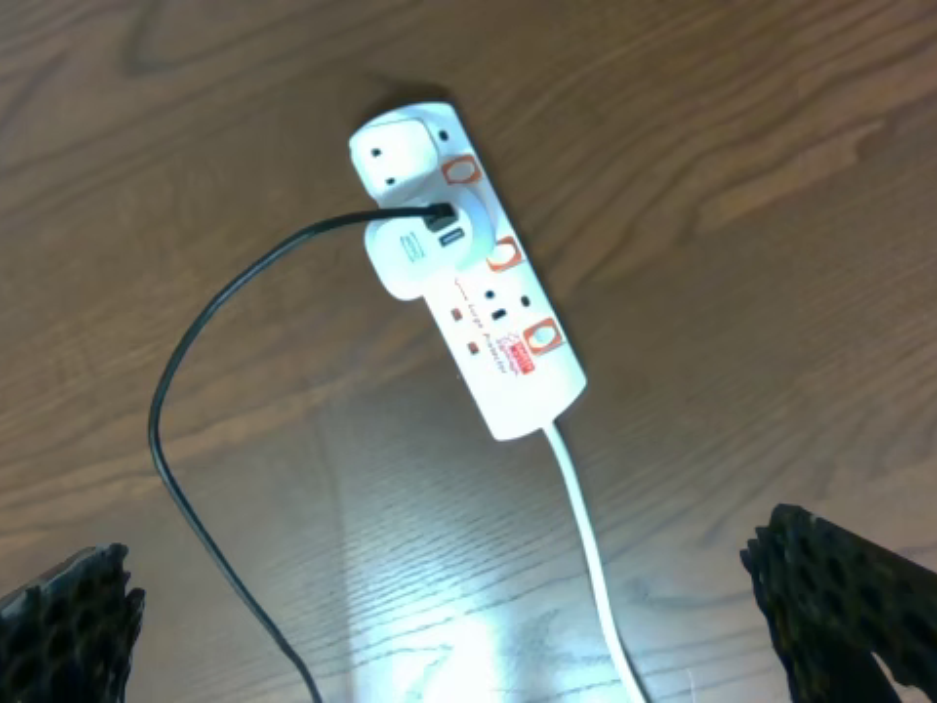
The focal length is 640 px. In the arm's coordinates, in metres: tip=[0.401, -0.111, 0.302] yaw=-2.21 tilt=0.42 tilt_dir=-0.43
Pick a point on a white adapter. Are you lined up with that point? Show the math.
White adapter: at (455, 262)
Going straight down, the gripper lands at: (465, 396)
Error right in the image ~ -0.004 m
Error up in the image ~ 0.078 m
Image right, in the arm's axes = (cos(yaw), sin(yaw)) = (cos(-2.21), sin(-2.21)) = (-0.597, -0.803)
Image up, in the arm's axes = (-sin(yaw), cos(yaw)) = (0.803, -0.597)
Move = error right * image right + error up * image up = -0.004 * (-0.597, -0.803) + 0.078 * (0.803, -0.597) = (0.065, -0.043) m
Goal = tip + move = (0.401, -0.111) + (0.065, -0.043) = (0.466, -0.154) m
Distance to move = sqrt(0.065**2 + (-0.043)**2) = 0.078 m
Lined up (within 0.02 m)? 0.078 >= 0.02, so no
